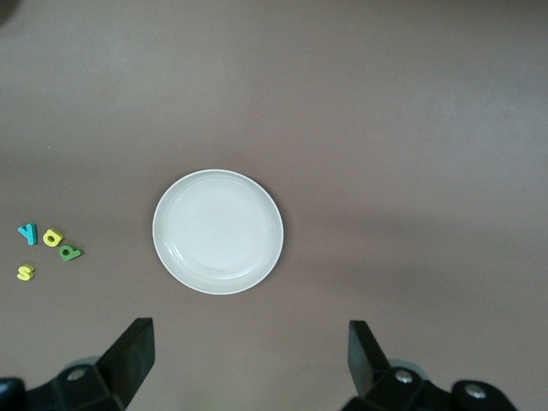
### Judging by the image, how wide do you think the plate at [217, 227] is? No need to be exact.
My estimate is 20 centimeters.

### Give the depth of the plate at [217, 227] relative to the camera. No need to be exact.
Around 52 centimeters.

